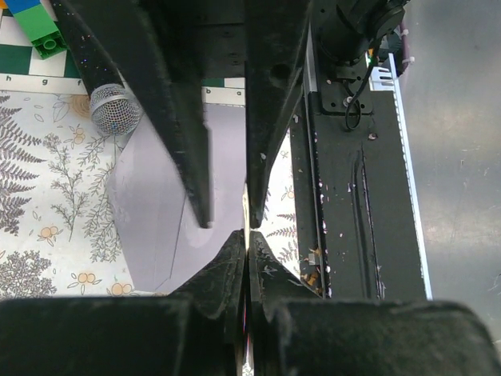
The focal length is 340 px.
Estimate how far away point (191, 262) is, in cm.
37.0
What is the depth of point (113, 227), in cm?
36.5
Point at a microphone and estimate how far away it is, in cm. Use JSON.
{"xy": [115, 108], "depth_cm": 34.8}
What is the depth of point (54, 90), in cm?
38.7
